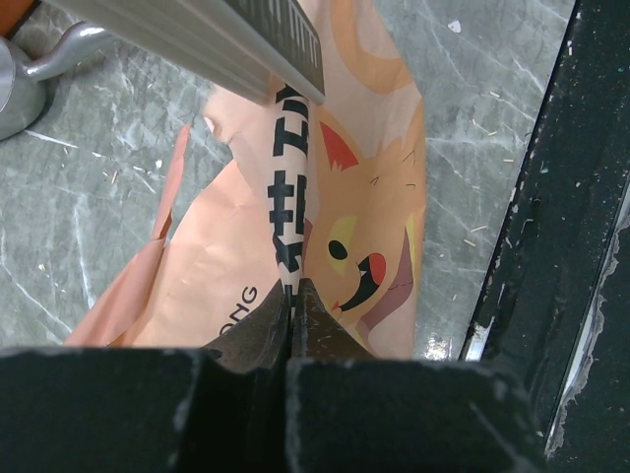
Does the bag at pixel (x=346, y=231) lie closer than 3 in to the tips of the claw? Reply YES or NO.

YES.

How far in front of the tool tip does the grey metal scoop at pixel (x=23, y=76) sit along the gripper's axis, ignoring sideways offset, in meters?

0.195 m.

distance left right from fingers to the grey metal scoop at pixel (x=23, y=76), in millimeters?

Left 217 mm.

